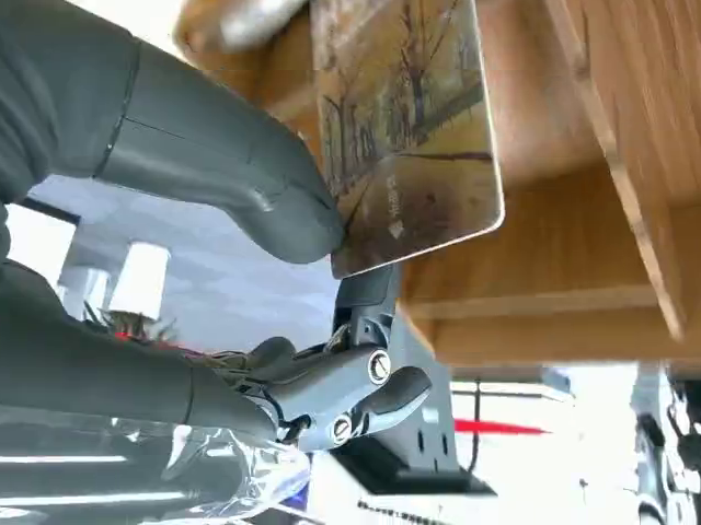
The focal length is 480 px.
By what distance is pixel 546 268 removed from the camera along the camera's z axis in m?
0.21

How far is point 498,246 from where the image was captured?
223 millimetres

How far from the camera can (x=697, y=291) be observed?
18.5 cm

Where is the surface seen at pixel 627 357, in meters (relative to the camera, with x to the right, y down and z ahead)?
(0.111, 0.038, 0.193)

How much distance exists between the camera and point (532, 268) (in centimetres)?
20.9

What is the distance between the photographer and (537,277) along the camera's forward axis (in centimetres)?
20.6

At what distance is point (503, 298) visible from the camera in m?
0.21

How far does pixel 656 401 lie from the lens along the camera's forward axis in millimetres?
3002

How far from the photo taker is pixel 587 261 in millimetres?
196

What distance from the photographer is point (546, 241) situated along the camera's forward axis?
0.690 feet
